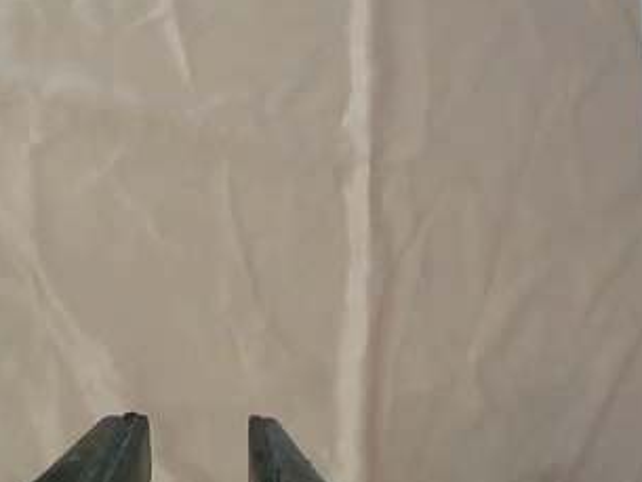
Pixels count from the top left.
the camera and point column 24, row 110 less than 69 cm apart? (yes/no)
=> Yes.
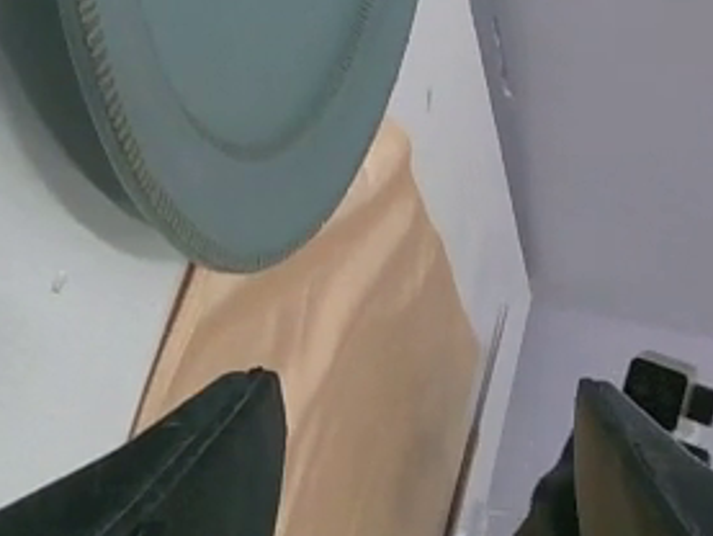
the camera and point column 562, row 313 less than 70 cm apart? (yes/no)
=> No.
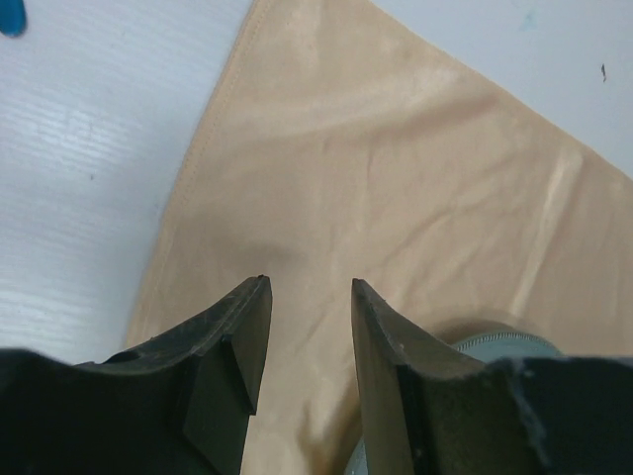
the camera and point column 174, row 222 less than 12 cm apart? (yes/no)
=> No.
